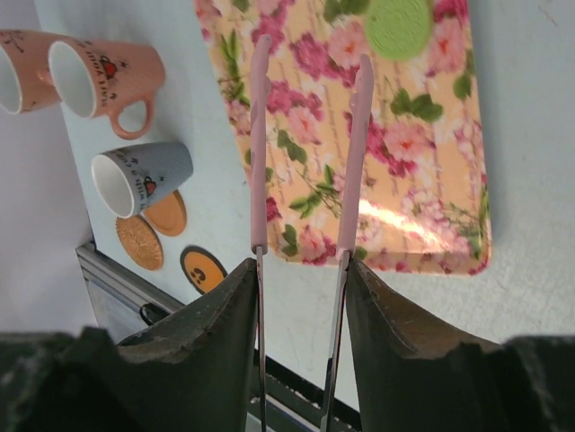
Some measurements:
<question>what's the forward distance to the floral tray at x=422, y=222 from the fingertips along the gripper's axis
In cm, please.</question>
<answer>Roughly 11.0 cm.</answer>
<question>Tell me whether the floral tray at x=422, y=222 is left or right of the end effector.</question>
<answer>Right.</answer>
